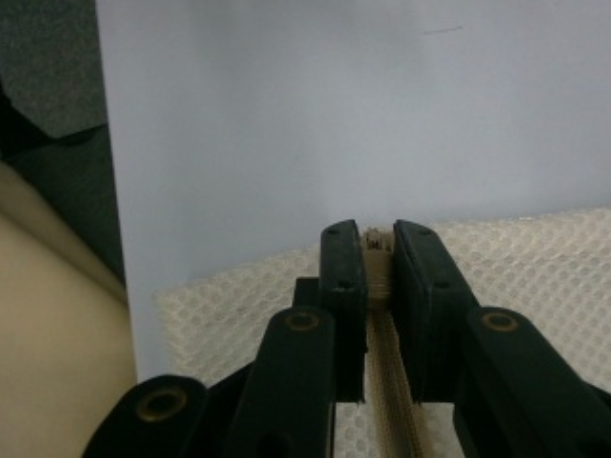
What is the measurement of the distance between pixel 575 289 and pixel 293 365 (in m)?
0.091

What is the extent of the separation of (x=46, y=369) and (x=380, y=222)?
0.146m

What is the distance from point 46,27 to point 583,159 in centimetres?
110.1

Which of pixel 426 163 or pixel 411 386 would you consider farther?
pixel 426 163

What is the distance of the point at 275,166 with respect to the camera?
0.142 metres

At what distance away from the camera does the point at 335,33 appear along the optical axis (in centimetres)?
14.5

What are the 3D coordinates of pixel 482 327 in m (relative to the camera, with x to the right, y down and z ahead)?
(0.029, 0.016, 0.065)

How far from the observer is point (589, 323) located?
107 mm

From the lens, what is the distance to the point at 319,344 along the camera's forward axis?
0.064 m

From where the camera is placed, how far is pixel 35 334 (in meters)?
0.176

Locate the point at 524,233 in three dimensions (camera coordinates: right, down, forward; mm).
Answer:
(63, 1, 114)

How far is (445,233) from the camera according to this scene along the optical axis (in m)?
0.124

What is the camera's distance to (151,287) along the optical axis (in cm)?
14.5

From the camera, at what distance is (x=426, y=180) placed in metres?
0.134

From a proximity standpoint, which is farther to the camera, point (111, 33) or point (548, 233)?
point (111, 33)

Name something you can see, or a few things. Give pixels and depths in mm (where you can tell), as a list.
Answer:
- beige zipper (380,287): 95 mm
- mesh bag (604,277)
- cream sleeve (12,315): 175 mm

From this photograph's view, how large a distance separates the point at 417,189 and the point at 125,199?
0.100 meters
